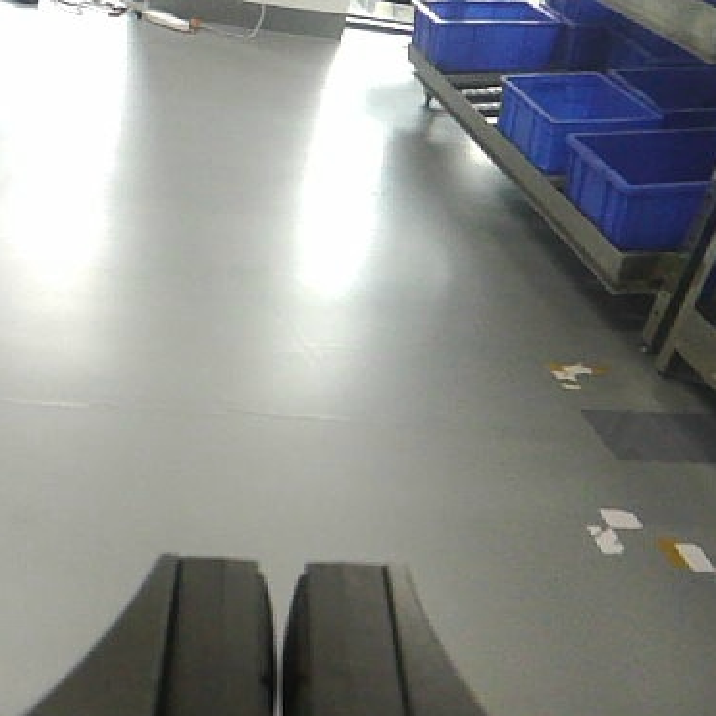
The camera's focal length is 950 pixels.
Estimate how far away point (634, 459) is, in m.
1.97
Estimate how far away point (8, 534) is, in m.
1.51
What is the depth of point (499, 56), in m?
3.46
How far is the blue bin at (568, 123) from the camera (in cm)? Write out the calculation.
Real size ≈ 46.4 cm
Edges: (497, 126), (661, 120)
Size in pixels = √((661 - 497)² + (126 - 120)²) = 164 px
Distance = focal length × real size / size in pixels = 950 × 46.4 / 164 = 268.8 cm
